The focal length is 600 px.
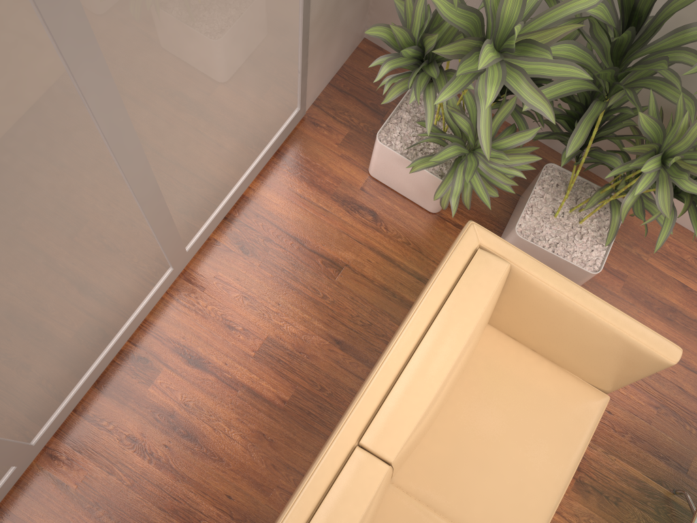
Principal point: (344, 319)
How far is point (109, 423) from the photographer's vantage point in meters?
2.59

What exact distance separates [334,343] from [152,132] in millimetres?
1258

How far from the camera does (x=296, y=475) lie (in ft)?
8.54

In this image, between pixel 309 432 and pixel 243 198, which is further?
pixel 243 198

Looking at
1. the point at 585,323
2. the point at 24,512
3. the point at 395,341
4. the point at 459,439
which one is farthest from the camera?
the point at 24,512

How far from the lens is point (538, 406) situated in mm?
2345

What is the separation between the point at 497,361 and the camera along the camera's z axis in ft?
7.87

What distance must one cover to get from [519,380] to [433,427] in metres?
0.39

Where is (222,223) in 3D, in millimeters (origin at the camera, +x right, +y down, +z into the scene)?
(-584, -467, 2897)

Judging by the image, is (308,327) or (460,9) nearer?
(460,9)

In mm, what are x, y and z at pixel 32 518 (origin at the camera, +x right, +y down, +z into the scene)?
(-1280, 815, 2465)

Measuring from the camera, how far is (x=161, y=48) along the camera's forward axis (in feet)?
5.58

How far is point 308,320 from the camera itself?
2800 millimetres

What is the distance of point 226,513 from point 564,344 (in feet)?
5.05

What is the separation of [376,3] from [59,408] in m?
2.43

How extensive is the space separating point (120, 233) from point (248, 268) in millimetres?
827

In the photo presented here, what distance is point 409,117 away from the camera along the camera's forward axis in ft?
9.24

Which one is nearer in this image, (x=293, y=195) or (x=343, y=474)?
(x=343, y=474)

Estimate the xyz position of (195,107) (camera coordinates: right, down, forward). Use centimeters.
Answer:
(-51, -72, 206)

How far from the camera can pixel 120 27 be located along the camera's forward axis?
150cm

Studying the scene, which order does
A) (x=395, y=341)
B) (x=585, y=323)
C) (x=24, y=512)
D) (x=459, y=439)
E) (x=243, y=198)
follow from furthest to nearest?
(x=243, y=198) → (x=24, y=512) → (x=459, y=439) → (x=585, y=323) → (x=395, y=341)

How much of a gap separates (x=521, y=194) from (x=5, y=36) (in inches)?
96.8

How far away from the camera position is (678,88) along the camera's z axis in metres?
1.85
